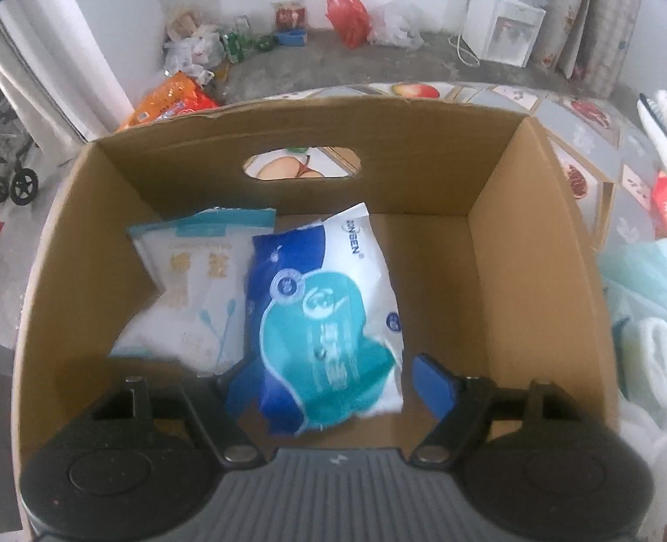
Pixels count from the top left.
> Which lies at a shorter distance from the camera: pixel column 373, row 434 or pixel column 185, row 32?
Pixel column 373, row 434.
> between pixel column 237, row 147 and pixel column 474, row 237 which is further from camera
Pixel column 474, row 237.
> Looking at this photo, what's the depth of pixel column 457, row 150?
19.6 centimetres.
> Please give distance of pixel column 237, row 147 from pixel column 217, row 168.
2.4 centimetres.
